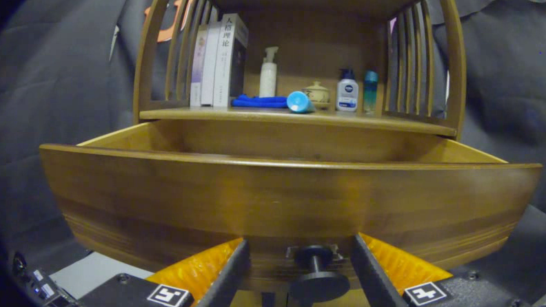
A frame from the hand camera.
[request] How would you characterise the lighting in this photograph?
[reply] Somewhat dim and uneven.
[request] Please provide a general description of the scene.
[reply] The photograph shows a wooden shelf unit with a drawer pulled out towards the camera, and a gripper with orange fingers at the lower edge. Books, several bottles, a blue object and a small lidded pot rest on the shelf above the drawer. Dark fabric-like material is visible on both sides of the unit.
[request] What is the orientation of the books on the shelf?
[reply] The books are standing upright.
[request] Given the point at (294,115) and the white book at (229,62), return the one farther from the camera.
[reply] The white book is deeper.
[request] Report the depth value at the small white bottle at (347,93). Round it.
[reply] It's about 58 cm away.
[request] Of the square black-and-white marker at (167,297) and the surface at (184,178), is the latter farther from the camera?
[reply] yes
